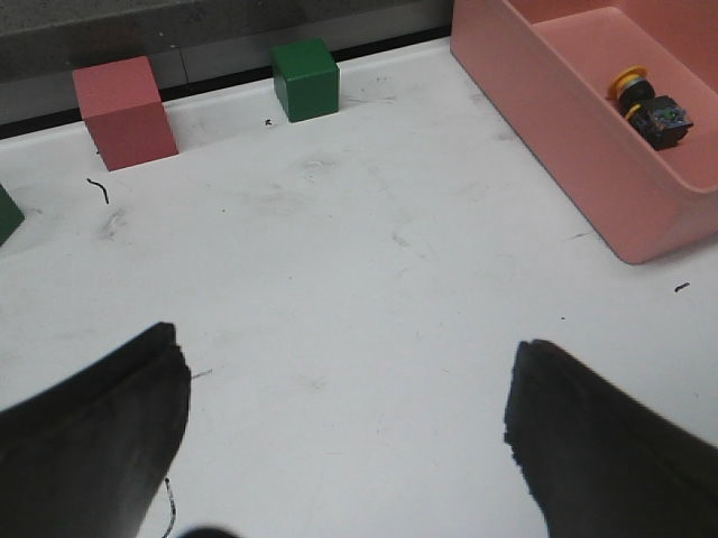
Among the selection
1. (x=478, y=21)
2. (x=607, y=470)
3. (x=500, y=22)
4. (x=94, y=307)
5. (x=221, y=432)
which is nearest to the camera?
(x=607, y=470)

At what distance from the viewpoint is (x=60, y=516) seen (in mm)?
73

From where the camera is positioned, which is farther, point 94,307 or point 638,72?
point 638,72

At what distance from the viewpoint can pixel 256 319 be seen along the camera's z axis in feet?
1.292

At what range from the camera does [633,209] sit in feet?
1.305

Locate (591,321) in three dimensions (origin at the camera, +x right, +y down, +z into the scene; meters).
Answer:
(0.169, 0.056, 0.404)

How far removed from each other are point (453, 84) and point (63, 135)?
36.5cm

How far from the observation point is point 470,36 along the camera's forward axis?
52.5 cm

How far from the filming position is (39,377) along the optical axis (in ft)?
1.192

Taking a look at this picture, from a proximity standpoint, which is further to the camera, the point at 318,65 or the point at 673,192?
the point at 318,65

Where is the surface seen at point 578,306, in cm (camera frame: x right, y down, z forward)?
(16.2, 4.7, 41.1)

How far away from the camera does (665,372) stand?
0.383m

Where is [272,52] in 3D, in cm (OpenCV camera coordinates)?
(-7.8, -17.0, 49.0)

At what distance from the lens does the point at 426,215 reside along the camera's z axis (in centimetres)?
45.5

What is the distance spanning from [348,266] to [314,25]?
24.7 cm

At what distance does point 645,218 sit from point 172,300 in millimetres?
343

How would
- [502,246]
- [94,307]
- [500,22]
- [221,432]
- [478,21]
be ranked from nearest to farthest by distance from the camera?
[221,432] < [94,307] < [502,246] < [500,22] < [478,21]

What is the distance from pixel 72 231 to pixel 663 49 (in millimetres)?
611

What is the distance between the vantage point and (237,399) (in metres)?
0.360

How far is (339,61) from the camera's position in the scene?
0.568 metres

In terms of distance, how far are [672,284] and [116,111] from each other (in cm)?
44.5

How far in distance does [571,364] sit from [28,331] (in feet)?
1.282

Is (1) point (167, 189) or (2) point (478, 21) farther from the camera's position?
(2) point (478, 21)
